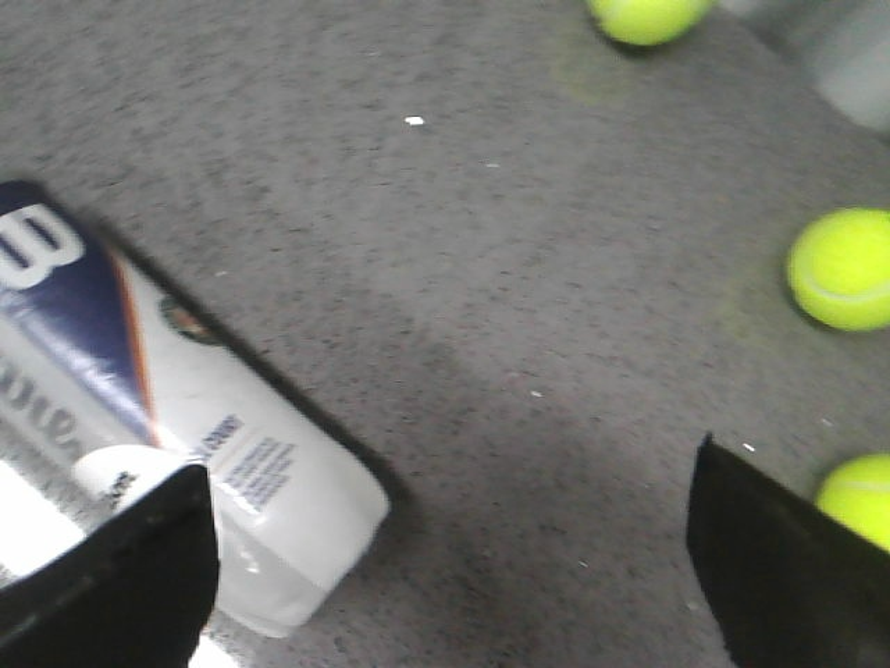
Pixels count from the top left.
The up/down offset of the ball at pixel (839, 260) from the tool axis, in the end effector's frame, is 3cm down.
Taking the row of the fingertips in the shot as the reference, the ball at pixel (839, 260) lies above it.
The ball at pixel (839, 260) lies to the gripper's right.
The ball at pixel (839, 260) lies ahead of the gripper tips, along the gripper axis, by 25cm.
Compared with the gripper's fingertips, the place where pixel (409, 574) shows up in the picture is lower.
